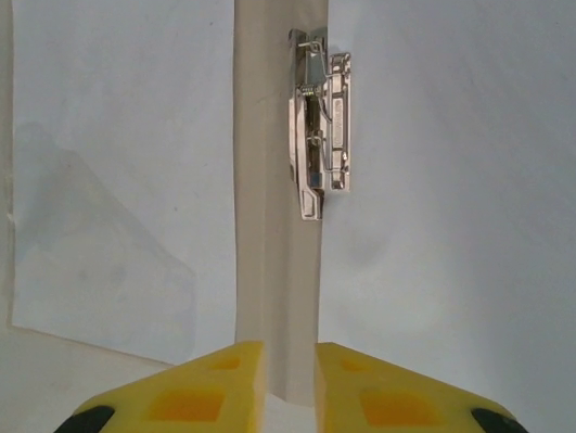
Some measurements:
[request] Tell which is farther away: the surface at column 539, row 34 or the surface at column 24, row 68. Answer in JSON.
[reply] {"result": "surface at column 24, row 68"}
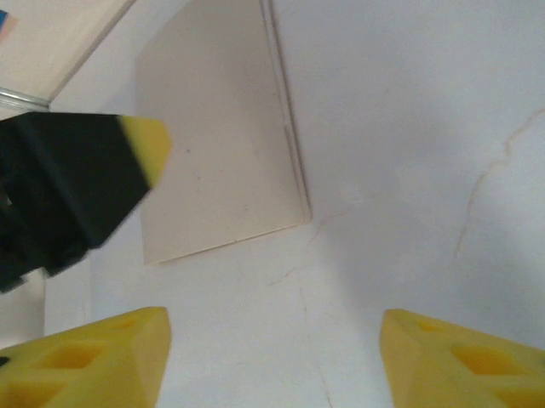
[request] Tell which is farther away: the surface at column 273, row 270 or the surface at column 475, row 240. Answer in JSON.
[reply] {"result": "surface at column 273, row 270"}
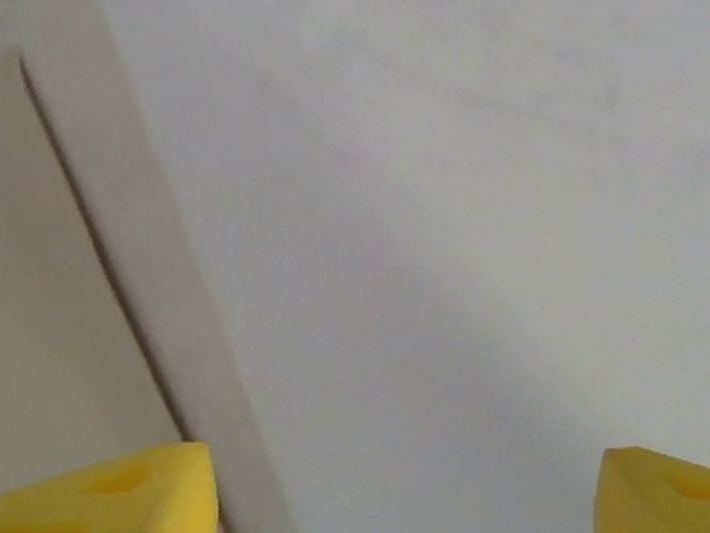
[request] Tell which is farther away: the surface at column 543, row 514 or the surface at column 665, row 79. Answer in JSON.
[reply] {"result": "surface at column 543, row 514"}
